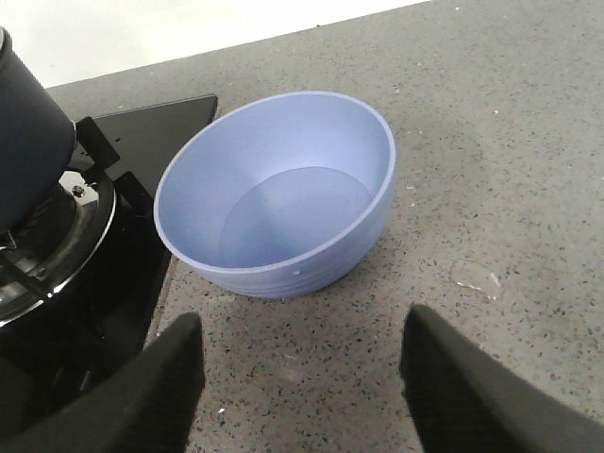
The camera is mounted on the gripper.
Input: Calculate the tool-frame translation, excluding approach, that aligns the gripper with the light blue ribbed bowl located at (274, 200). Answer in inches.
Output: left 0.8 inches; down 1.5 inches
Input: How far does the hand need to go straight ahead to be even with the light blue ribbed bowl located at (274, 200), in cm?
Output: 22.7 centimeters
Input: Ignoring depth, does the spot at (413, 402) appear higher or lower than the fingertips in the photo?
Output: lower
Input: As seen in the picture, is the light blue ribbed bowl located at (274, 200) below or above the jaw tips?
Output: above
